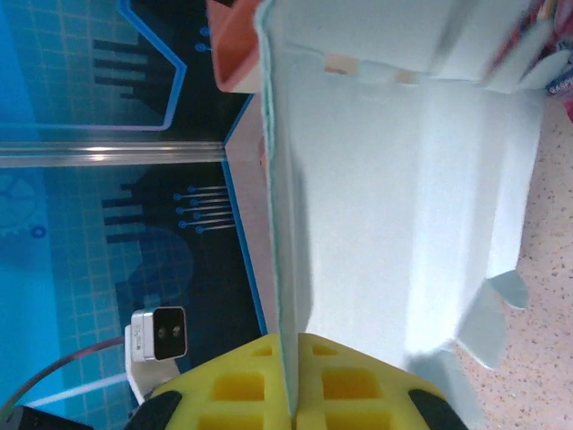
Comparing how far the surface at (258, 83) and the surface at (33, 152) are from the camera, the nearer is the surface at (258, 83).
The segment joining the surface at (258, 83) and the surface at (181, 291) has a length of 24.2 inches.
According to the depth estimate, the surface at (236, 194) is 35.0 inches from the camera.
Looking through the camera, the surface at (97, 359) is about 27.7 inches away.
